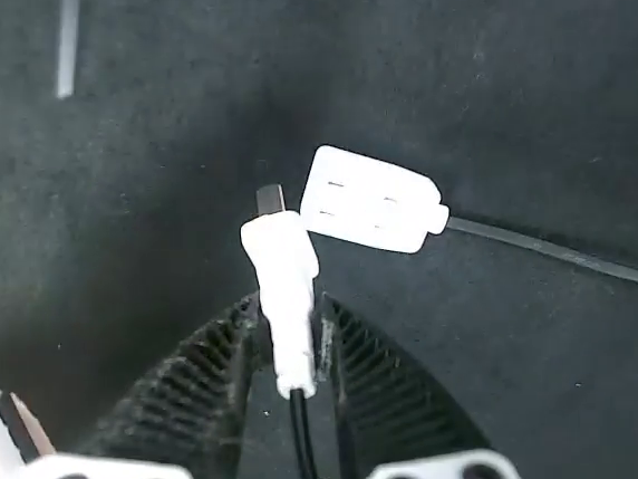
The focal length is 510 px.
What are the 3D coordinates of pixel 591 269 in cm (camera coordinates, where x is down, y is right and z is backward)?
(1.3, 11.6, -21.5)

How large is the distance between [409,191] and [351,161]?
0.025 meters

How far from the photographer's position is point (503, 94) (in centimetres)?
19.0

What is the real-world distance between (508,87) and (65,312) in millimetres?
217

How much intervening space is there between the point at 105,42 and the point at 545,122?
0.169m

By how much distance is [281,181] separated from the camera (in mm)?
209

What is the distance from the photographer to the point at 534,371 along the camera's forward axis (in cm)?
23.7

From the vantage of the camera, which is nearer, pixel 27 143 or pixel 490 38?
pixel 490 38

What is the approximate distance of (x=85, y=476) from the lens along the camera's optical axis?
0.241 ft

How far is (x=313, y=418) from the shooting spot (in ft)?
0.845

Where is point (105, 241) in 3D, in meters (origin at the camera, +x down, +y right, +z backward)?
(0.001, -0.094, -0.225)

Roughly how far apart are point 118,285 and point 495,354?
0.177 meters

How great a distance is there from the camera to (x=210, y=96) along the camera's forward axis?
0.648 feet

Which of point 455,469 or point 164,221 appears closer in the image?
point 455,469

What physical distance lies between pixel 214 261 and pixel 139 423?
0.466 ft

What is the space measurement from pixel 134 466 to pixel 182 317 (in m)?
0.167

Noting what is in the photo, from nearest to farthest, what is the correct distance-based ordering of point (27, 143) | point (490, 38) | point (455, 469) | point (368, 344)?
point (455, 469)
point (368, 344)
point (490, 38)
point (27, 143)

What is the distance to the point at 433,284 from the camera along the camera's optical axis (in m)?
0.223

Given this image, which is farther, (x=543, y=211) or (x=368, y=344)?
(x=543, y=211)

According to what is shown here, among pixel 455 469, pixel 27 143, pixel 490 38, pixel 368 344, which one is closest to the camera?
pixel 455 469

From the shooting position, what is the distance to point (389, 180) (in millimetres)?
190

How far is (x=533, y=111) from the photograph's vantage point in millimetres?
192

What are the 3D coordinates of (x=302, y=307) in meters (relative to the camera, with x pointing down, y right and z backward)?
(0.017, -0.004, -0.124)
